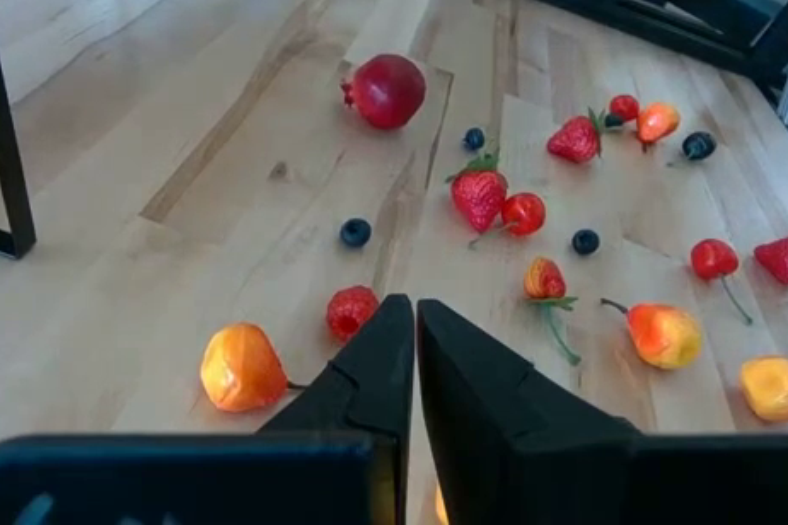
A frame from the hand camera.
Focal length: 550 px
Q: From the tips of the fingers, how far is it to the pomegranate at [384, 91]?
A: 27.3 centimetres
